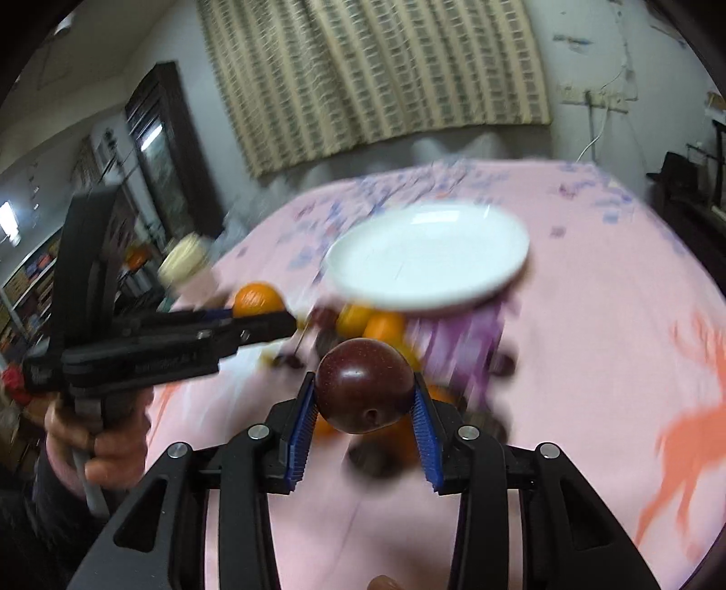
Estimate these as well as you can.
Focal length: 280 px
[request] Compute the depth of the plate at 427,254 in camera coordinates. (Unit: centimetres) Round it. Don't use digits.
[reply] Thirty-six centimetres
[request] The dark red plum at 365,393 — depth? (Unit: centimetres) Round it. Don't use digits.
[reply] Ten centimetres
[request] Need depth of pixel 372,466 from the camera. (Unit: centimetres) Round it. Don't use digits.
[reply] Fifteen centimetres
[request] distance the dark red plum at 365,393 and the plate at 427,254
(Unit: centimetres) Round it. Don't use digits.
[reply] Twenty-nine centimetres
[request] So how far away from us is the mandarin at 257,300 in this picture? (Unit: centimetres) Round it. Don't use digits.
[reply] Seventeen centimetres
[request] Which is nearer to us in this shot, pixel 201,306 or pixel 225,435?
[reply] Pixel 225,435
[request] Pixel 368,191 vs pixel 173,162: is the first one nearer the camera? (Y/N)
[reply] Y
